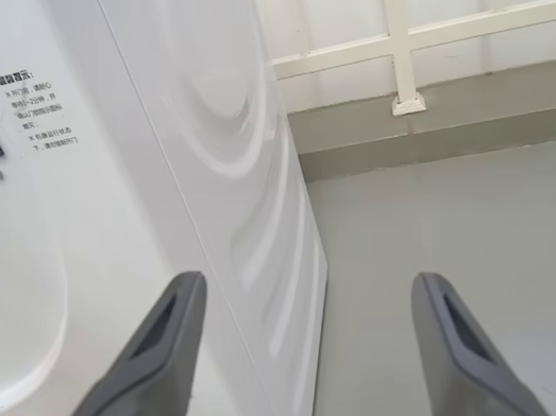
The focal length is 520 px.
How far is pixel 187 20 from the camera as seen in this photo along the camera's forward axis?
452mm

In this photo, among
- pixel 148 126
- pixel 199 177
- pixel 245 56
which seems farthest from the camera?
pixel 245 56

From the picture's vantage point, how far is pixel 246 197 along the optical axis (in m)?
0.52

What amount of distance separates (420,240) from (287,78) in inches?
22.97

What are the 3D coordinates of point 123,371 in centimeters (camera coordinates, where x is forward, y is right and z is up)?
(8.2, -2.5, -2.6)

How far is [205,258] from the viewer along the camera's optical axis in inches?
15.99

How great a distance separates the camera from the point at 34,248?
1.256 ft

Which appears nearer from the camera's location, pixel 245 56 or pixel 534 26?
pixel 245 56

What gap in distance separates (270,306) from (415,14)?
2.932 ft

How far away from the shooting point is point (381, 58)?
1277 millimetres

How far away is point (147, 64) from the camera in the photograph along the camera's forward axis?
14.45 inches

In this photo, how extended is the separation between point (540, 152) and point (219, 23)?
794 mm

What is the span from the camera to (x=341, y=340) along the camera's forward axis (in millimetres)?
757

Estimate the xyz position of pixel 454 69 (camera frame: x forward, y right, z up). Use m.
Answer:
(1.307, 0.435, 0.343)

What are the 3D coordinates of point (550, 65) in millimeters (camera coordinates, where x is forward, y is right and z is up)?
(1244, 645, 340)

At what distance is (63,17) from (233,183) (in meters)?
0.23

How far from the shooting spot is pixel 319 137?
1.25 meters

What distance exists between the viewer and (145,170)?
0.34 meters

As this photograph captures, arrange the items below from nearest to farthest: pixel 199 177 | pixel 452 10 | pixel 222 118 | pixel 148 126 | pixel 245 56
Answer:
pixel 148 126 → pixel 199 177 → pixel 222 118 → pixel 245 56 → pixel 452 10

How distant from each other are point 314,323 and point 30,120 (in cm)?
51.3

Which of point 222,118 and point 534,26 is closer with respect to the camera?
point 222,118

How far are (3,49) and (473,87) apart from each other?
116.9cm

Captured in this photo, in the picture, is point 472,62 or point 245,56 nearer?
point 245,56
